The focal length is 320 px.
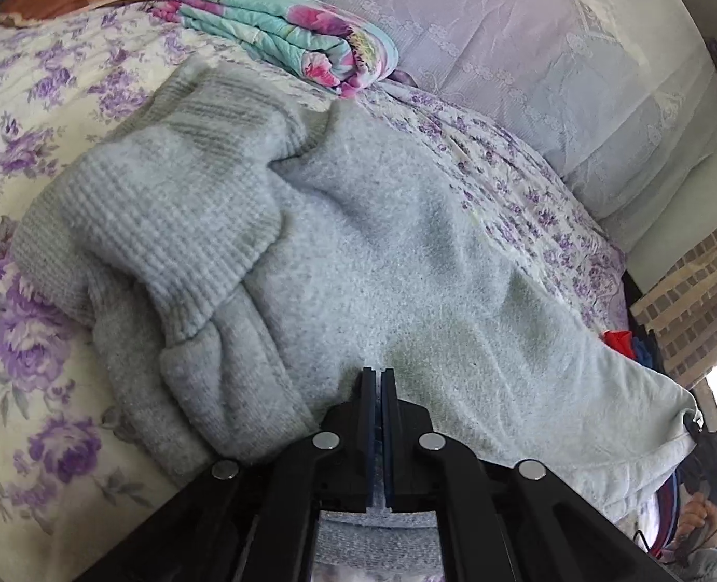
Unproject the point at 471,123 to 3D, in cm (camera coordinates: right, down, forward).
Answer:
(27.2, -41.7, 67.3)

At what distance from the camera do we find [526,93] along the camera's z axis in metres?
0.640

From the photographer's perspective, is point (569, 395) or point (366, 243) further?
point (569, 395)

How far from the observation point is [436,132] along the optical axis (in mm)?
645

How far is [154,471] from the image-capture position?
0.063m

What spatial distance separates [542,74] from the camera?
59.7cm

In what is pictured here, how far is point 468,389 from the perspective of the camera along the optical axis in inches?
5.84

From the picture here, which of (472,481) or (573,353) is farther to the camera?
(573,353)

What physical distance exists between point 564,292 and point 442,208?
52.6 cm

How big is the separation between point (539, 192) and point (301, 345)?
83.2 centimetres

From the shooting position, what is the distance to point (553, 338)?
201mm

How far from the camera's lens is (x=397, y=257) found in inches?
5.86

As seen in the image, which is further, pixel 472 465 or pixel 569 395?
pixel 569 395

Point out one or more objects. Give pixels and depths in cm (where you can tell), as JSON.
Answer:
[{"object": "grey pants", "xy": [357, 271], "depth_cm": 13.1}, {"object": "flowered bed", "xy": [41, 114]}]

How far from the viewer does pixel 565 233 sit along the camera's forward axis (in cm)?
71.4

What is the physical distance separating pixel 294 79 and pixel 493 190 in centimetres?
49.3

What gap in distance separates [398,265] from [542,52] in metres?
0.880

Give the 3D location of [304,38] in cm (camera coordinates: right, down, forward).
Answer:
(-8.1, -35.8, 34.2)
